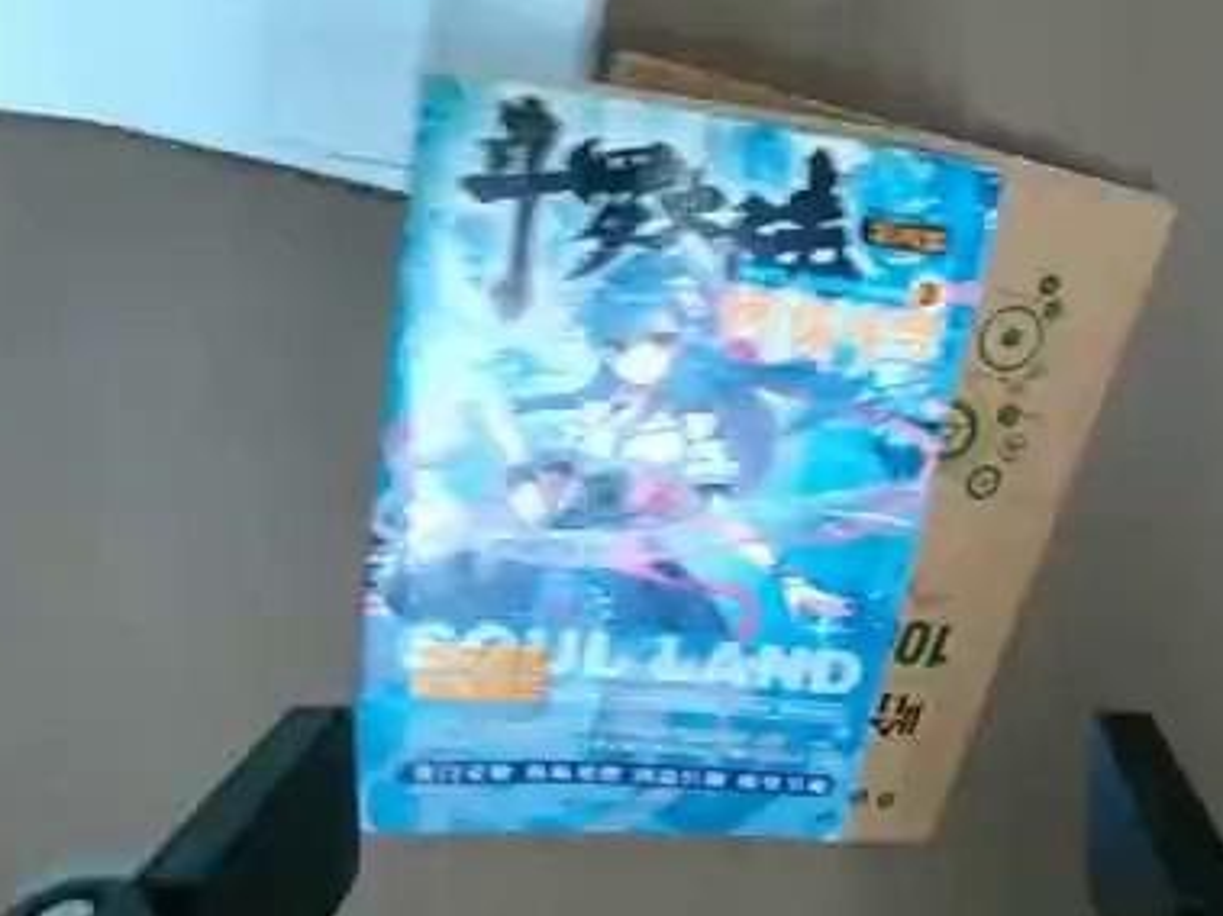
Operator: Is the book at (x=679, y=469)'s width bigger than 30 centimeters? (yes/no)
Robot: no
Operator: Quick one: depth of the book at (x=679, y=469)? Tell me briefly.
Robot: It's roughly 32.8 centimeters from the lens.
